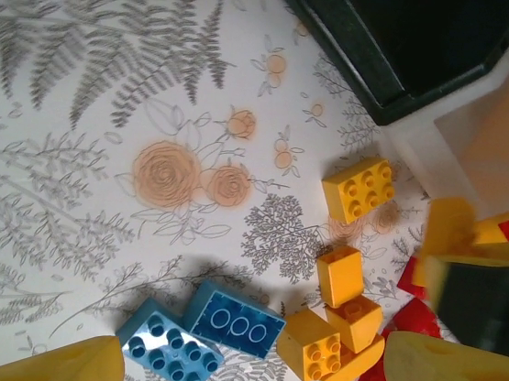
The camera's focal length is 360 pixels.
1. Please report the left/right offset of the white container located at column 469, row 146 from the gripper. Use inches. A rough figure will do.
Right: 8 in
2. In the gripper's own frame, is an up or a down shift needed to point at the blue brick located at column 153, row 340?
Down
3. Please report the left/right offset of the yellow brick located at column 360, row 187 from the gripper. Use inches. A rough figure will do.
Right: 3 in
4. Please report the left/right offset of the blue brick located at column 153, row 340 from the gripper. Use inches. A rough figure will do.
Left: 2 in
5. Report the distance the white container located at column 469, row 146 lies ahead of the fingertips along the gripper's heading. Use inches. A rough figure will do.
10 in
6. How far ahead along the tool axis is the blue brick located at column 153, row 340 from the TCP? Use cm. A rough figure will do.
9 cm
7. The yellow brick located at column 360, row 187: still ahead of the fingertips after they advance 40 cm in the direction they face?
No
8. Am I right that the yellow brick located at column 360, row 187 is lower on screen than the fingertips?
No
